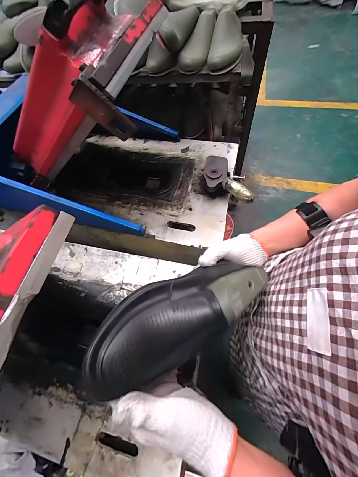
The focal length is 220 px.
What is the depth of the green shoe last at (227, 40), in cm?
63.5
